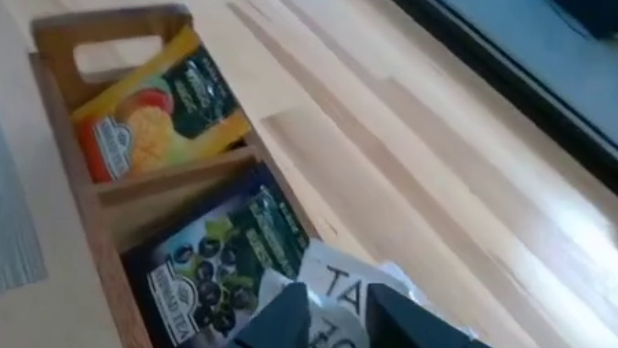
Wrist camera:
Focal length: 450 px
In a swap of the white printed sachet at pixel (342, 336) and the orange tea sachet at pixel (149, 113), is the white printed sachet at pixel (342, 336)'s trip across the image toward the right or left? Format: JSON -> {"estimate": "left"}
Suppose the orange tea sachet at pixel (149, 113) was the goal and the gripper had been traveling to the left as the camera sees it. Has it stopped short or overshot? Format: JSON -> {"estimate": "stopped short"}
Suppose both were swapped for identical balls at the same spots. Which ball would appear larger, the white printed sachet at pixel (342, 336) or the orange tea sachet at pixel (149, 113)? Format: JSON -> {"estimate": "the white printed sachet"}
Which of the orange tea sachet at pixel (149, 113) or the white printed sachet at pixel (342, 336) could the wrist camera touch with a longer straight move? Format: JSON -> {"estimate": "the orange tea sachet"}
